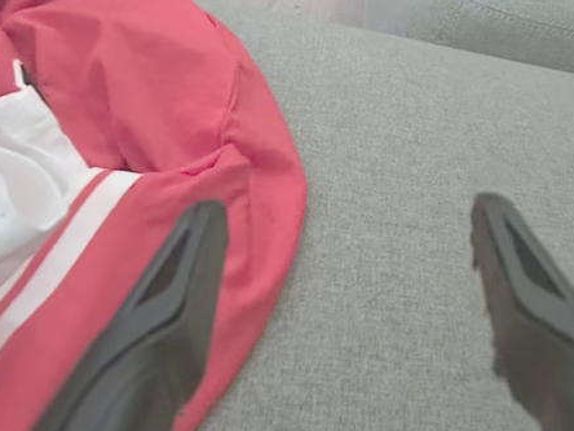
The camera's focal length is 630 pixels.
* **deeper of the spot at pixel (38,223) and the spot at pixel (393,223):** the spot at pixel (393,223)
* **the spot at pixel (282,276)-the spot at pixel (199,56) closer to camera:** the spot at pixel (282,276)
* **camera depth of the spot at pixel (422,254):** 25.6 centimetres
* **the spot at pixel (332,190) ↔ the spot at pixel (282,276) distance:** 6.1 centimetres
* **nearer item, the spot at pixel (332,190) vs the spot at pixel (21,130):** the spot at pixel (21,130)
